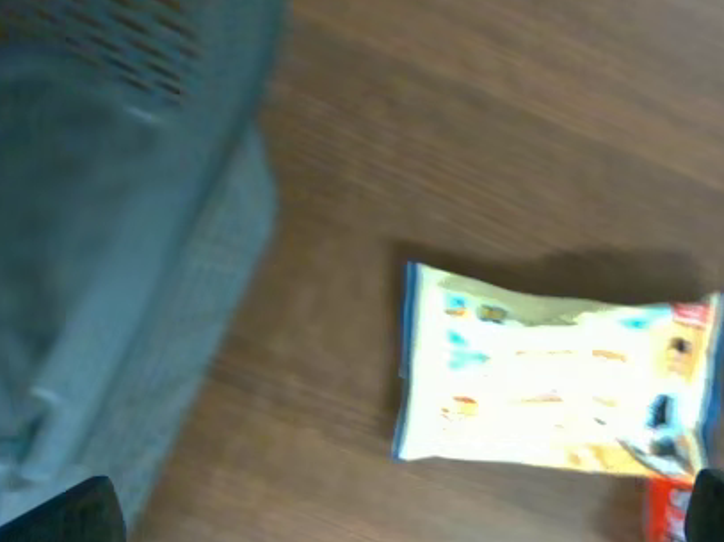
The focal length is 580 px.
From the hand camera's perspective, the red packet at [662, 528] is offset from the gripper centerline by 250 mm down.
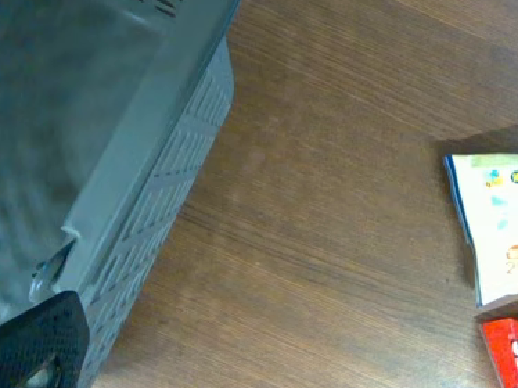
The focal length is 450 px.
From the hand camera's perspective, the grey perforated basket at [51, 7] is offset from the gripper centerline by 15 mm up.
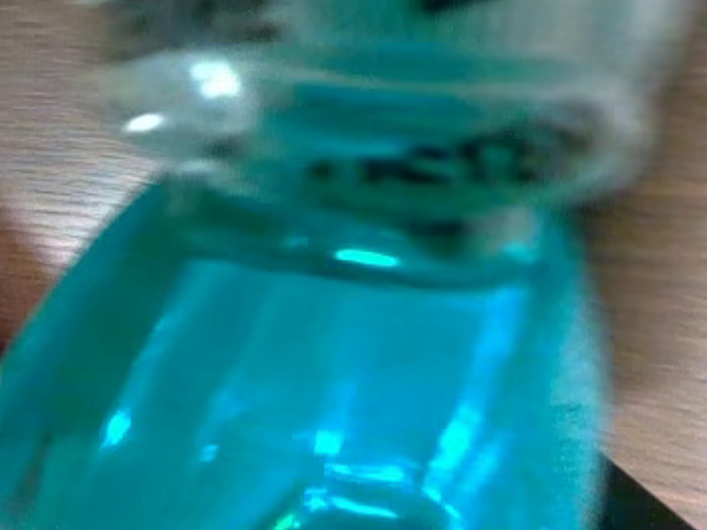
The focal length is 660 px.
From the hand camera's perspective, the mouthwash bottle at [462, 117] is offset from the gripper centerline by 50 mm up.
